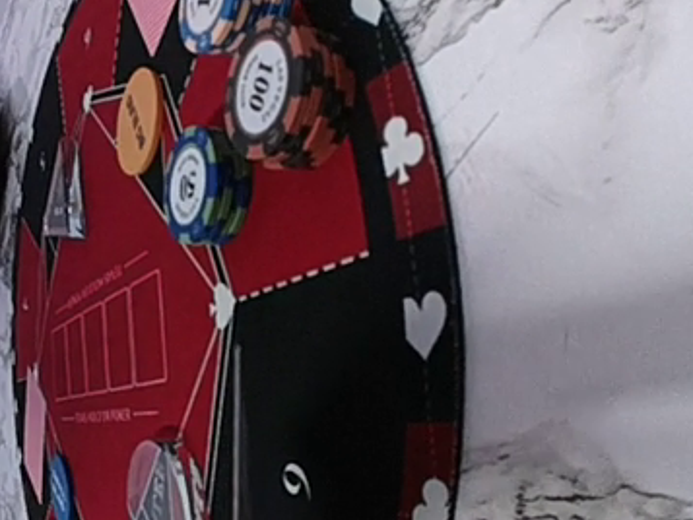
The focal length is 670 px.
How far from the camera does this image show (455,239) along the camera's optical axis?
0.146 meters

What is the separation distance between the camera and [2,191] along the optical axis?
59.1 centimetres

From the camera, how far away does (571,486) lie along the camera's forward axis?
118mm

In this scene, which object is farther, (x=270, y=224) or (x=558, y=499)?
(x=270, y=224)

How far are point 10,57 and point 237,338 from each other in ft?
1.767

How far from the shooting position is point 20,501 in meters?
0.516

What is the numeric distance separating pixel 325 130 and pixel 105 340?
0.199 metres

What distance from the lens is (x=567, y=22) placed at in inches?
4.88

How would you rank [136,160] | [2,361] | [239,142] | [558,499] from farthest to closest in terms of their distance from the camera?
[2,361] → [136,160] → [239,142] → [558,499]

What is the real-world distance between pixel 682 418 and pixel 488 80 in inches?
3.10

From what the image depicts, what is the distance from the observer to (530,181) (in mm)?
131

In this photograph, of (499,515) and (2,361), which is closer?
(499,515)

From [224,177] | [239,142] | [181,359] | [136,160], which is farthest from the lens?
[136,160]

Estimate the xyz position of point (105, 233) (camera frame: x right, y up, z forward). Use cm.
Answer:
(-12.0, 1.4, 32.0)

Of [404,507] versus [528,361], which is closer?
[528,361]

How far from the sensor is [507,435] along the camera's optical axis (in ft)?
0.432

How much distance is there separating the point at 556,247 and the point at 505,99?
0.033 meters

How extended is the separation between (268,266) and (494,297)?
0.083 m

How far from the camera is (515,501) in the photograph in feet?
0.420

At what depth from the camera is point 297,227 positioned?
0.190 meters

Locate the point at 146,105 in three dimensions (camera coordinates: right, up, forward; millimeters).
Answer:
(-84, 67, 274)

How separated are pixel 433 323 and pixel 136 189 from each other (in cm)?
18.6

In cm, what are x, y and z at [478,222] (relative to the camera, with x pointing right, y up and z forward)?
(2.8, 0.8, 14.2)
